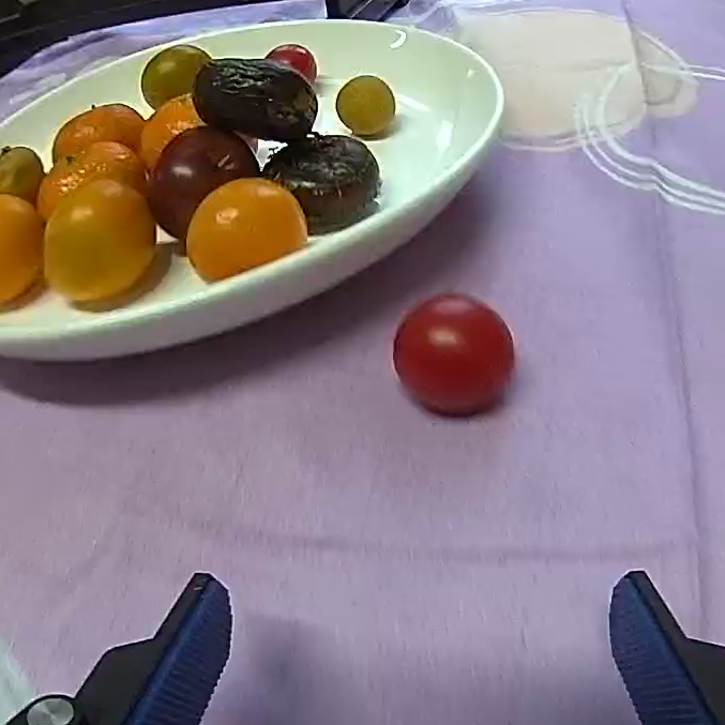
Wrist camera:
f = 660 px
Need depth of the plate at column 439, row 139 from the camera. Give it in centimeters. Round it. ~24 centimeters
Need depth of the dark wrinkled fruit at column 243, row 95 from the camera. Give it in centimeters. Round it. ~19 centimeters
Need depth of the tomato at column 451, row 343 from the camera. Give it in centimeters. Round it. ~16 centimeters
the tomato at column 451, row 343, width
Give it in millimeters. ~30 millimeters
